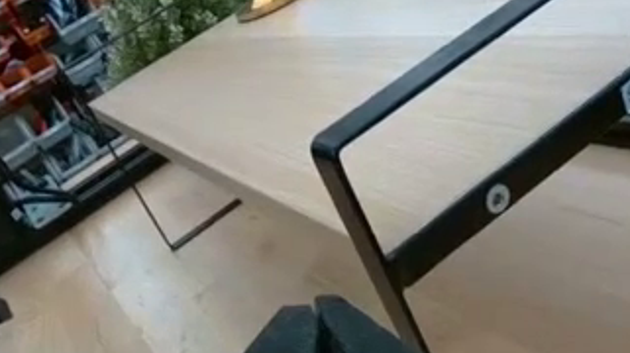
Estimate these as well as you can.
Find the distance between the table at (187, 328) and the camera. I need it in cm.
43.3 cm, roughly.
Identify the one closer to the camera: pixel (212, 299) or pixel (499, 155).
Pixel (499, 155) is closer to the camera.
Roughly how far is pixel (517, 106) from the table at (187, 328) in the actual scene? I need it in cm.
approx 31.6 cm
Could you check which is nearer to the camera, pixel (383, 232) or pixel (517, 106)?
Looks like pixel (383, 232).
Let me know whether pixel (275, 75) is farther from the camera than 10 cm. Yes or no?
Yes.
